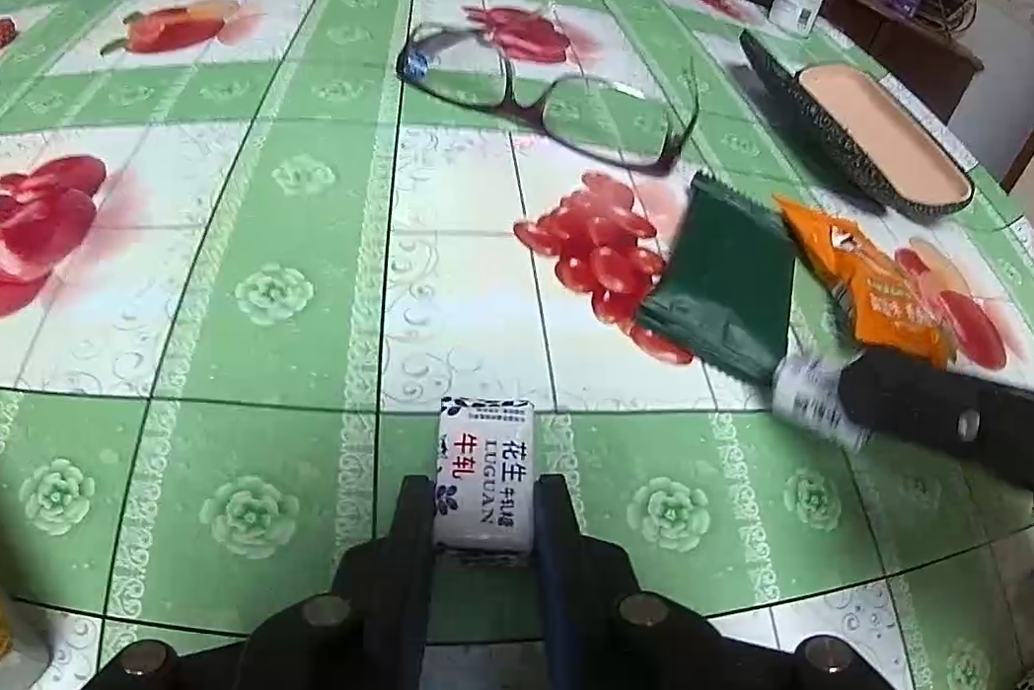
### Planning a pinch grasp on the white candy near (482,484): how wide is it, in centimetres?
2.0 centimetres

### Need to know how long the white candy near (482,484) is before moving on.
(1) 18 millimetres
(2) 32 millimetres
(2) 32 millimetres

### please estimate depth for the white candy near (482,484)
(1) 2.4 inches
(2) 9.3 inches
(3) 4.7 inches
(3) 4.7 inches

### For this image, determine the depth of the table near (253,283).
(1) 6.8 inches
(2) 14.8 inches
(1) 6.8 inches

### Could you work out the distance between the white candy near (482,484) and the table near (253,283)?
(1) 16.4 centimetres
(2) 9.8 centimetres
(2) 9.8 centimetres

